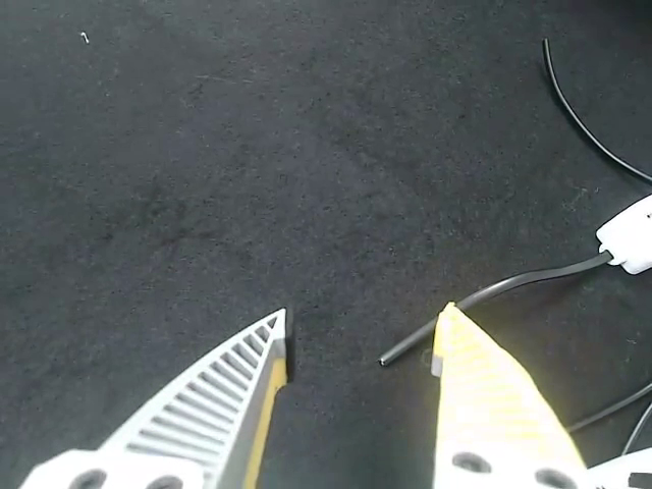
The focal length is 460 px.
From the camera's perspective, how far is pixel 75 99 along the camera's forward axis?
0.25m

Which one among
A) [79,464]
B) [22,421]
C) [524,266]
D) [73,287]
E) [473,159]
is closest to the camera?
[79,464]

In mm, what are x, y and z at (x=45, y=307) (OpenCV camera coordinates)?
(-115, 29, 198)

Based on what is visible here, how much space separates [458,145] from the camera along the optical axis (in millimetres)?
259

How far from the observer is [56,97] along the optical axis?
25.1 centimetres

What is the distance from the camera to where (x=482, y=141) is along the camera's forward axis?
262mm

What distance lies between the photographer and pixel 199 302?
0.20m

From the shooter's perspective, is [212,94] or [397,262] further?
[212,94]

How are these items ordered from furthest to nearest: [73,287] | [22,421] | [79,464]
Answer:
[73,287] → [22,421] → [79,464]

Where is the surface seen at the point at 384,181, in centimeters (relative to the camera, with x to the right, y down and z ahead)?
(3.7, -3.0, 24.3)

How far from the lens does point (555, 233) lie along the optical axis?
238 mm

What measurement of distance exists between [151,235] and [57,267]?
4.2 cm

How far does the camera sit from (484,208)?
0.791 feet

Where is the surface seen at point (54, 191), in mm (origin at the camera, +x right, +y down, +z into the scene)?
(-126, -23, 225)

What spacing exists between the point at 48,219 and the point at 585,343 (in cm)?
25.4

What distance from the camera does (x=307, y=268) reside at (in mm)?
217

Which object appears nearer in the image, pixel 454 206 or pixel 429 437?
pixel 429 437

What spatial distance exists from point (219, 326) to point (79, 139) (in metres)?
0.13

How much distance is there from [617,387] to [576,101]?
17.2cm

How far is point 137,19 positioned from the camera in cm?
28.4

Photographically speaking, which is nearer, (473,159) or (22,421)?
(22,421)

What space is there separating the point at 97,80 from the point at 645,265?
0.30 m

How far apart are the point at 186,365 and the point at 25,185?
4.76 inches
